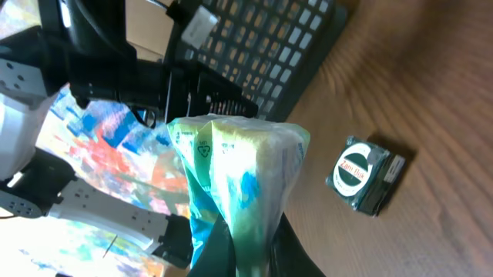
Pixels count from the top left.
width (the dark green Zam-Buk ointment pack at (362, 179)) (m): 0.061
